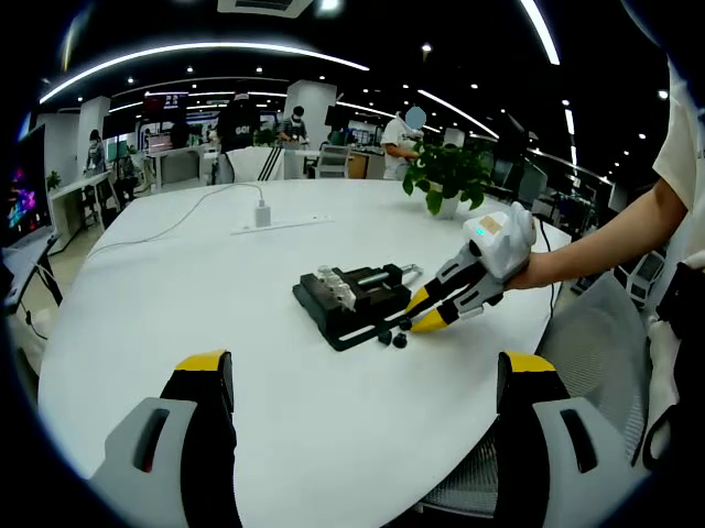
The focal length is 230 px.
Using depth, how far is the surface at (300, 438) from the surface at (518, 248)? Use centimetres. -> 27.7 centimetres
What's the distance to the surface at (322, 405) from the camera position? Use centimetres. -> 18.7 centimetres
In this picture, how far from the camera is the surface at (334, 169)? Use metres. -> 3.148 metres
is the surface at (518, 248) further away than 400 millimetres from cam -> no
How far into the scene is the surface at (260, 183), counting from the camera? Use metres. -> 1.003 metres
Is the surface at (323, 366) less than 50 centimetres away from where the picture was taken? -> yes
